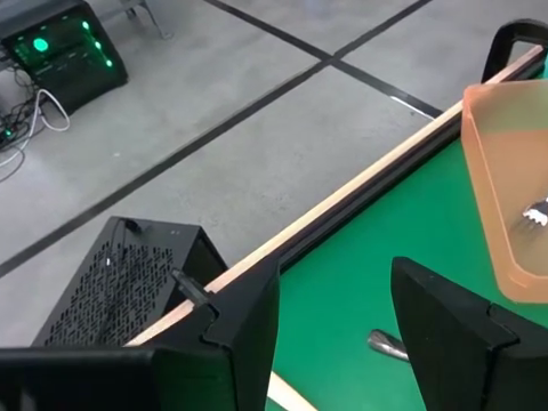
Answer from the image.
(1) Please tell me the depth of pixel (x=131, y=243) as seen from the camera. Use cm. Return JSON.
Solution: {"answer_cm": 83.6}
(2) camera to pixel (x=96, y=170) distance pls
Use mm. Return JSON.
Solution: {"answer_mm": 1965}
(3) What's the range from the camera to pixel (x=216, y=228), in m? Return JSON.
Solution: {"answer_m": 1.556}
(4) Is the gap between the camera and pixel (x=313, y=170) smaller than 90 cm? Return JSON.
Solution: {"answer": false}
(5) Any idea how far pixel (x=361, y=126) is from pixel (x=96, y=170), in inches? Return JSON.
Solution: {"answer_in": 53.5}
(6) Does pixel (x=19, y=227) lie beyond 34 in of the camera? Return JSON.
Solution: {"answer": true}
